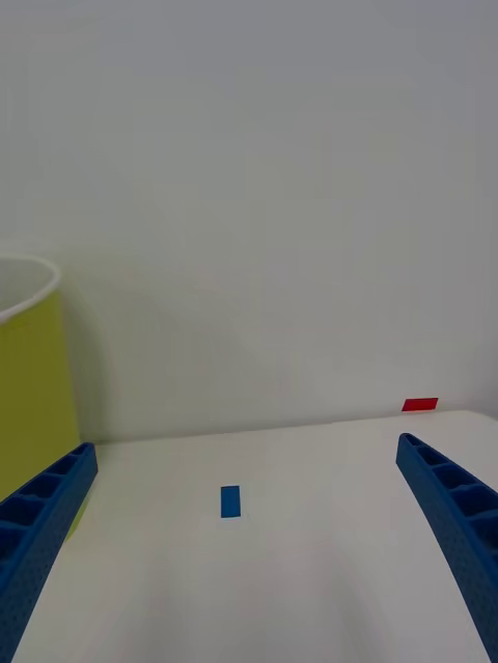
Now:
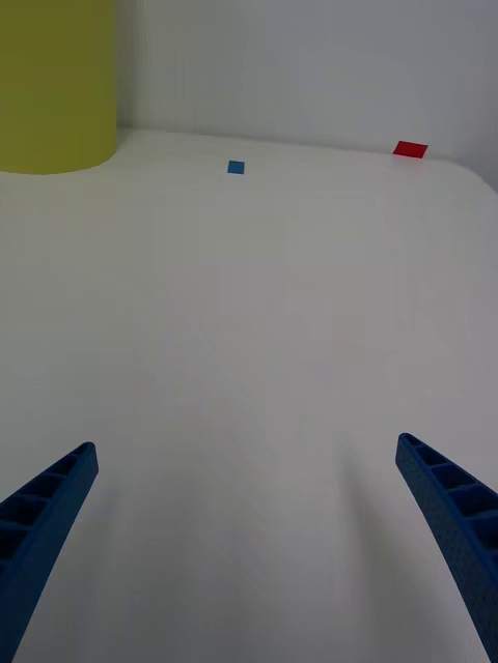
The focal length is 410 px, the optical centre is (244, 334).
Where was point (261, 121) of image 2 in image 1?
[250, 412]
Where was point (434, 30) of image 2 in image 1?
[418, 308]
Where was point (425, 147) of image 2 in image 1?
[436, 400]
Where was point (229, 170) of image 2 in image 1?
[223, 510]
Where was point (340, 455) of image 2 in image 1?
out of view
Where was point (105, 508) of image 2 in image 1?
out of view
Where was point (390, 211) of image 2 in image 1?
[431, 553]
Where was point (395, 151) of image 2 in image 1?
[404, 408]
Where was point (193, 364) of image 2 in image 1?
out of view
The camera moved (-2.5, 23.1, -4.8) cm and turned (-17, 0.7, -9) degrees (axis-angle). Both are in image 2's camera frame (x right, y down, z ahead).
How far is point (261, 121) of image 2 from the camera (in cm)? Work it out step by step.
In image 1: (250, 412)
Lens distortion: small
With the camera's turn undone = (250, 412) rotated by (17, -0.7, 9) degrees = (242, 289)
Disparity in y = 289 - 121 = 168 px
Pixels from centre = 289 - 334 = -45 px
Depth = (focal length × move down - pixels from centre × move ahead) / disparity = (410 × 23.1 - (-45) × (-4.8)) / 168 = (9471 - 216) / 168 = 9255 / 168 = 55.1 cm
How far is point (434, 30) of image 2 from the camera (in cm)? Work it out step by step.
In image 1: (418, 308)
Lens distortion: too large to triangulate
Estimated depth ≈ 47.7 cm
